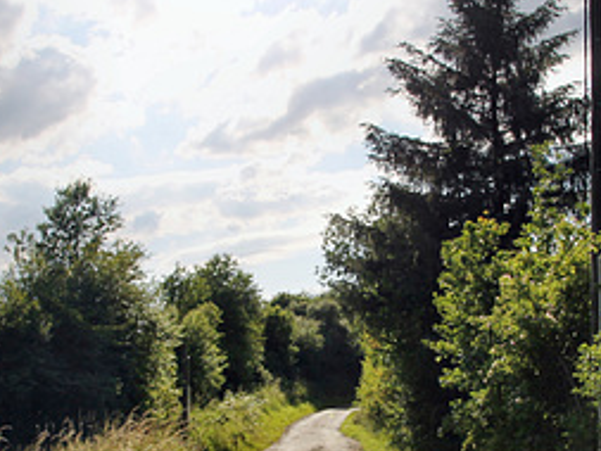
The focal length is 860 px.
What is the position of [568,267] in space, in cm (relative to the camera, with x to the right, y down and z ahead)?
(385, 62, 1225)

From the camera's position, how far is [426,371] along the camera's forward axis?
924 inches

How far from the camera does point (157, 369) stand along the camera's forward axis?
33.6 metres

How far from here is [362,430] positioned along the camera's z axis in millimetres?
37006

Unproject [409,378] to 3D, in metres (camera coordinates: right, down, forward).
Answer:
(3.10, 4.36, 23.88)

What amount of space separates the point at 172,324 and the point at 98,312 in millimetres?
5565

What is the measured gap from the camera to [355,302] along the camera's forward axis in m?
25.5

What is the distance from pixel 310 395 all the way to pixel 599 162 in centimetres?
6556

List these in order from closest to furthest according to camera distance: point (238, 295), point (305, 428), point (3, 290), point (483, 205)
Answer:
1. point (483, 205)
2. point (3, 290)
3. point (305, 428)
4. point (238, 295)

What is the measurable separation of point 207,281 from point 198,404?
21955mm

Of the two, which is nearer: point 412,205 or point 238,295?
point 412,205

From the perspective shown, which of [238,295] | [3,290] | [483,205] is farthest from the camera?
[238,295]

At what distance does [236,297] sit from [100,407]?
34.9 metres

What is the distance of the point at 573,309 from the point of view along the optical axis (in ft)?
41.2

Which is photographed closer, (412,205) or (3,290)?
(412,205)

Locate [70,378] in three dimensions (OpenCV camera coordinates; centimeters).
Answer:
(-775, 520, 2851)

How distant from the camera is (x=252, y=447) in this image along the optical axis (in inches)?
1269

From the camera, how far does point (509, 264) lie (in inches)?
566

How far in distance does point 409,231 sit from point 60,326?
1293 centimetres

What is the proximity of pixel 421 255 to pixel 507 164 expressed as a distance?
3.43 m

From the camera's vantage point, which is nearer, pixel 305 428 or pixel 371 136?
pixel 371 136

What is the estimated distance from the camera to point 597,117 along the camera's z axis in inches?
453

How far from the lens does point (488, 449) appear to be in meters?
15.2
